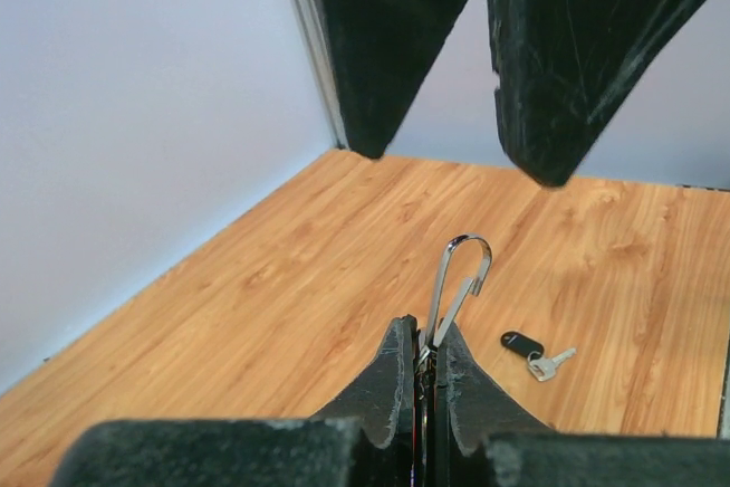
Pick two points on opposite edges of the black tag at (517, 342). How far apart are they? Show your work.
Physical size ~ 4.6 cm
Edges: (502, 335), (542, 355)
Size in the image = sqrt((542 - 502)**2 + (355 - 335)**2) = 45 px
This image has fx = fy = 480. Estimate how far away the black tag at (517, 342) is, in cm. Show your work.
Depth = focal length * physical size / size in the image = 480 * 4.6 / 45 = 49.1 cm
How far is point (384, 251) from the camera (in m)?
0.653
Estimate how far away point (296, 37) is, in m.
0.851
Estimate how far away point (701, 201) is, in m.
0.626
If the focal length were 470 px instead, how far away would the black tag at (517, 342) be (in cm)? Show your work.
Depth = focal length * physical size / size in the image = 470 * 4.6 / 45 = 48.0 cm
